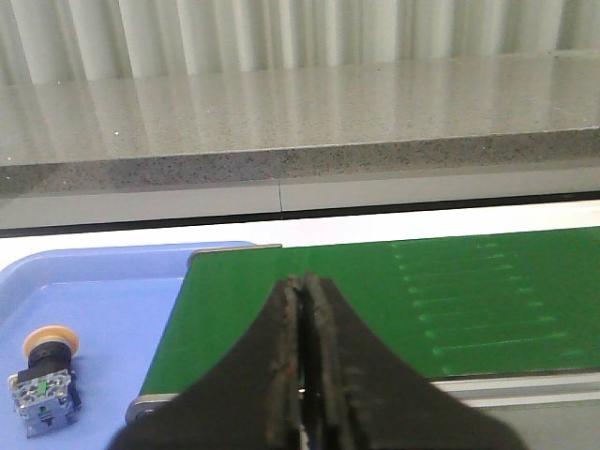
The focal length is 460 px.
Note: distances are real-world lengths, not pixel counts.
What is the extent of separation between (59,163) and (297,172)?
284 mm

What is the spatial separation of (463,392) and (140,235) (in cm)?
43.5

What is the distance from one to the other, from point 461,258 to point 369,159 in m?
0.225

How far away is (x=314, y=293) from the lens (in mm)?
99

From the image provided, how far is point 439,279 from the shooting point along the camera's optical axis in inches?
13.09

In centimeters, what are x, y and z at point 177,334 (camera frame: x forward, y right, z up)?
(30.0, -8.0, -8.4)

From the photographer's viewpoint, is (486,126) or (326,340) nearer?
(326,340)

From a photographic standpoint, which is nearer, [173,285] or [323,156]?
[173,285]

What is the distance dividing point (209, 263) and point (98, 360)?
12.1 centimetres

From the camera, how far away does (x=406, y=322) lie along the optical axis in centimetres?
29.3

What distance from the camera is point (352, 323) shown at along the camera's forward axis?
85mm

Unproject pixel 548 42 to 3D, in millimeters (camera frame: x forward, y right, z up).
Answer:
(1092, 584, 380)

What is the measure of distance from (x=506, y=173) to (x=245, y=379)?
57.2 cm

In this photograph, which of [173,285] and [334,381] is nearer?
[334,381]

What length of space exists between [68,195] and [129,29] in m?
0.606

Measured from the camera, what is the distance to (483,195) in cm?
58.9

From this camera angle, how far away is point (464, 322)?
0.290 metres

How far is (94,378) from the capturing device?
36.2cm

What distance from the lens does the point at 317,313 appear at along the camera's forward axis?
9.0cm

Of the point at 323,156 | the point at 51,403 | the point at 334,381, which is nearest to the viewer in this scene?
the point at 334,381

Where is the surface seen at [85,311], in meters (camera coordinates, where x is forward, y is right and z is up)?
(0.435, -0.202, -0.101)

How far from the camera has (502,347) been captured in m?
0.269

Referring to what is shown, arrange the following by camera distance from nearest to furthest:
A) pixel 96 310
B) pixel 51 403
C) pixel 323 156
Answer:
pixel 51 403 → pixel 96 310 → pixel 323 156
